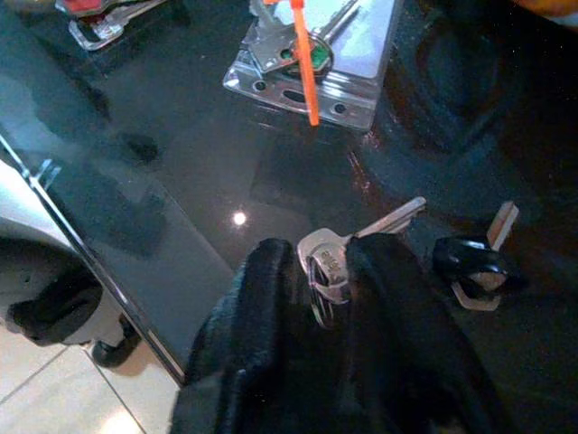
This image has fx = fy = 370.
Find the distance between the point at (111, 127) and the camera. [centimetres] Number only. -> 15.4
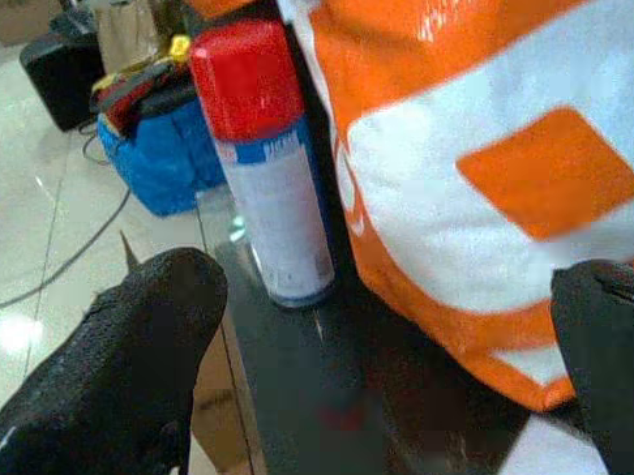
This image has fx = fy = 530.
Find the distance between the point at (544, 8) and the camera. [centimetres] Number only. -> 18.9
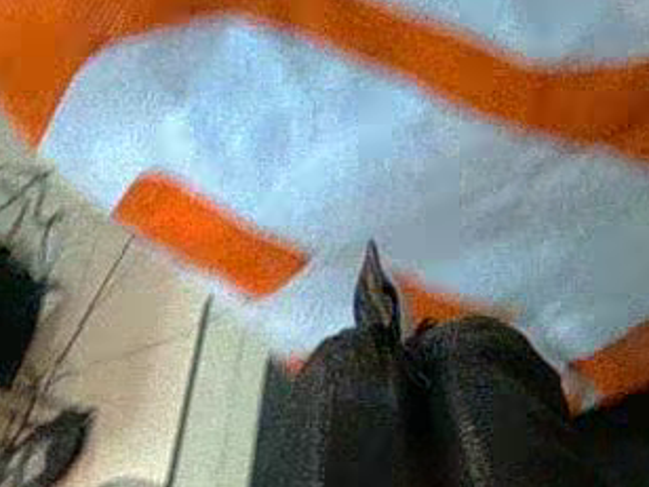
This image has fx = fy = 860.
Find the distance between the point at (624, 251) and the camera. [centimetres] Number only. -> 24.4
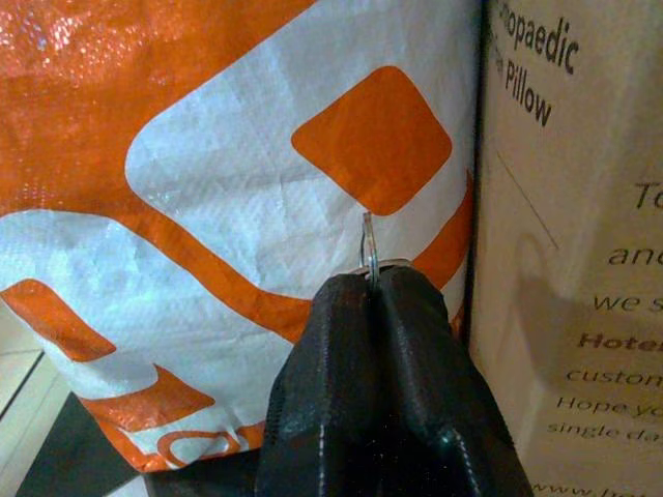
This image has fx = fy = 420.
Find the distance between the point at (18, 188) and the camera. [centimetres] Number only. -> 19.1
